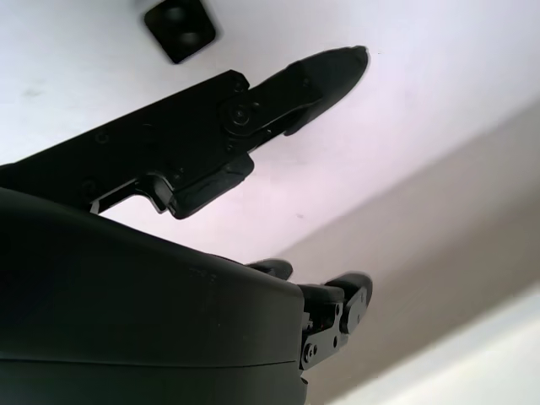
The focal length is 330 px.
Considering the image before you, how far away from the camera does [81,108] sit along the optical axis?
0.837 feet

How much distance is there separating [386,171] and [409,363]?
0.381m

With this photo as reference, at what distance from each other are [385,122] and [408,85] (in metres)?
0.059

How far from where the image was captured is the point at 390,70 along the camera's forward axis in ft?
1.268

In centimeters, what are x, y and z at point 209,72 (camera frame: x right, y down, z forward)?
(-5.6, -10.9, 27.6)

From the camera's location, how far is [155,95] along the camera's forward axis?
0.888ft

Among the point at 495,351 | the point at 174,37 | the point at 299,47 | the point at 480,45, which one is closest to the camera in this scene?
the point at 174,37

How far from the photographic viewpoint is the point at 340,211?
64.9 centimetres

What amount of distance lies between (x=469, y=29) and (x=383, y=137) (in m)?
0.167

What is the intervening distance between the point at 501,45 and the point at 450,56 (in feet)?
0.321

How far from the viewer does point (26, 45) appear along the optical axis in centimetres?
20.8

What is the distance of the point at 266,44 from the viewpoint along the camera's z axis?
0.278m

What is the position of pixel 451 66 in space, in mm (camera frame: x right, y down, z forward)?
(232, -182, 437)

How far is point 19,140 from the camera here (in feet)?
0.830

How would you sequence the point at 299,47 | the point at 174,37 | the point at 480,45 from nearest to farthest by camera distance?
1. the point at 174,37
2. the point at 299,47
3. the point at 480,45

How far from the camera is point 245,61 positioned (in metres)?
0.282

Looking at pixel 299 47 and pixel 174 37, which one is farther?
pixel 299 47

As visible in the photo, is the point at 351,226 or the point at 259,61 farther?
the point at 351,226

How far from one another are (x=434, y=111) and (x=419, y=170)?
0.173 meters

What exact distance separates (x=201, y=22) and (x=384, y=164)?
0.426 m

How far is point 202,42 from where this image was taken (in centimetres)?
22.5

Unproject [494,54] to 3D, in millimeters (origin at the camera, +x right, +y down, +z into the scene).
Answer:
(306, -209, 461)
